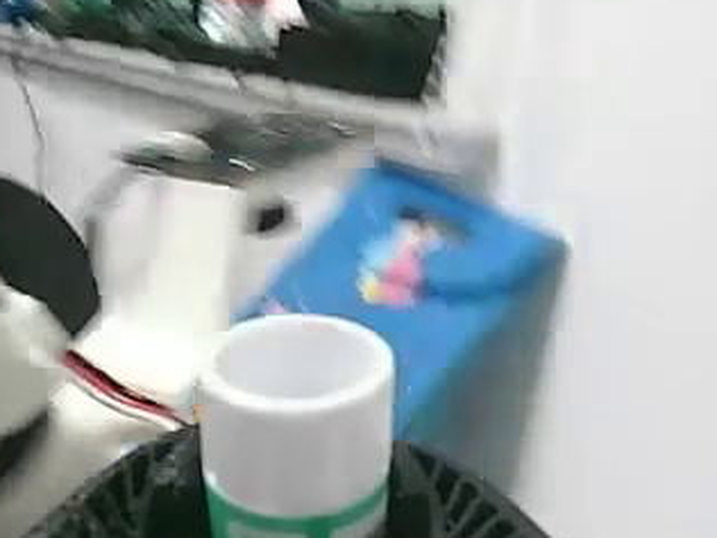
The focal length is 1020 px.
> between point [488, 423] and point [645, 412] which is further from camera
point [488, 423]
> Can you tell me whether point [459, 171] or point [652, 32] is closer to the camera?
point [652, 32]
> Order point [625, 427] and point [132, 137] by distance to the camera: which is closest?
point [625, 427]
